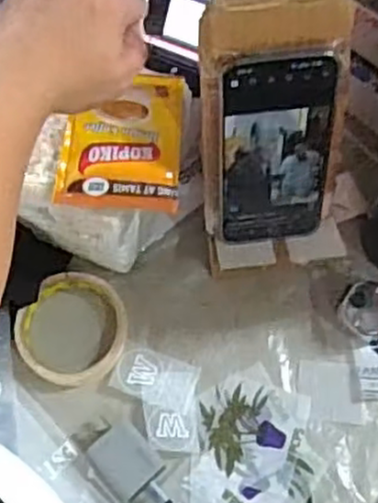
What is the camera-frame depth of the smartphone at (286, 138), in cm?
53.2
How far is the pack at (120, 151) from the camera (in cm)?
54.4
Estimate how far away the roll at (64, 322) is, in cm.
60.1
